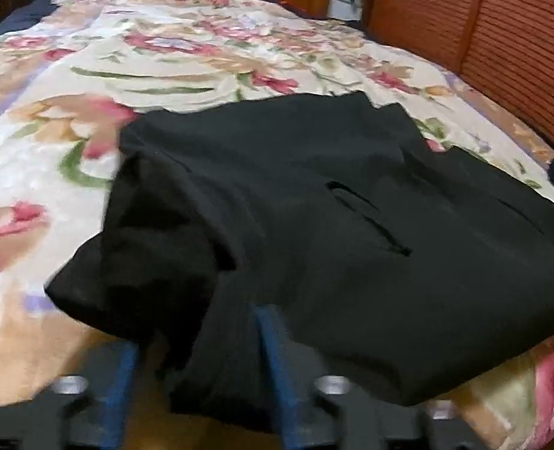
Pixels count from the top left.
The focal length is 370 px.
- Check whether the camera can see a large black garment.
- yes
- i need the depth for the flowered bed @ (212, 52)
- Close to 58.4 cm.
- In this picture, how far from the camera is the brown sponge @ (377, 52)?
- I don't see a brown sponge.
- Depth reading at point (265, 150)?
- 25.1 cm, roughly.
